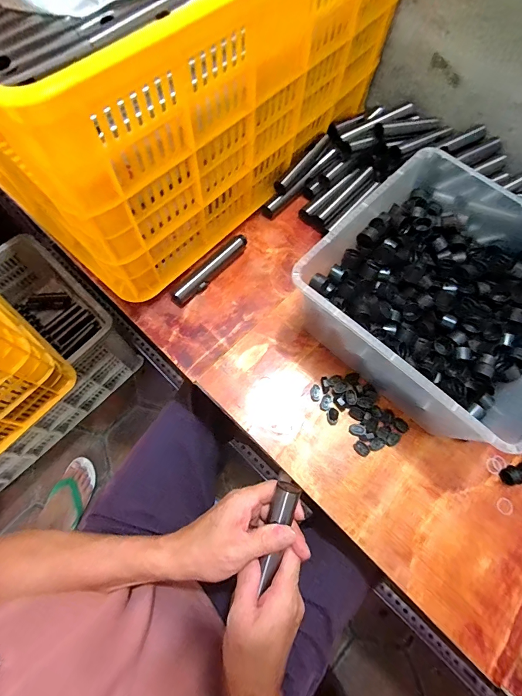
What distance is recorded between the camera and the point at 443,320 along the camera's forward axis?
46.5 cm

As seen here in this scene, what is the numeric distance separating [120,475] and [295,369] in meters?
0.349

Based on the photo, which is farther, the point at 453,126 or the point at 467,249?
the point at 453,126

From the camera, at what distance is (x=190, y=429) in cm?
62.0

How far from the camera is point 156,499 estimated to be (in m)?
0.581

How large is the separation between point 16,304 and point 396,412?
1169 mm

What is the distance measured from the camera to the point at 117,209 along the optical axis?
37.2 centimetres

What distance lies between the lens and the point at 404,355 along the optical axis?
449 mm

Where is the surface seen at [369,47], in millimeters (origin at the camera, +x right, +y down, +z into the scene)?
(164, -454, 523)

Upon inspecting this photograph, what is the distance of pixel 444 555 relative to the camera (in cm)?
42.5

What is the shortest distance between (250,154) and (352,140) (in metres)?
0.194

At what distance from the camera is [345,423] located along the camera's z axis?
1.562ft

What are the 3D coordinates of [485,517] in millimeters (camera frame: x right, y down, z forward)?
(284, 215, 439)

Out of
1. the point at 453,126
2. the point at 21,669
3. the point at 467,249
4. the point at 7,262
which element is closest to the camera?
the point at 21,669

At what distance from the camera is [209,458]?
63.1 cm

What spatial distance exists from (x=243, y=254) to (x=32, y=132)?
0.329m

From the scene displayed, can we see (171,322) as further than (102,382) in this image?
No

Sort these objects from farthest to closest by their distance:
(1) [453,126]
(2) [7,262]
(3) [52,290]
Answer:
(3) [52,290] > (2) [7,262] > (1) [453,126]

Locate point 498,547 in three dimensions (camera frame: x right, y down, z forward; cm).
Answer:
(29.4, 24.7, 42.9)

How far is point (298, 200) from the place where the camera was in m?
0.602

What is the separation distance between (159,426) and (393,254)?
470 millimetres

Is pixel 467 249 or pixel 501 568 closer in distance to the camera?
pixel 501 568

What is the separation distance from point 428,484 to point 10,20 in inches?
29.77
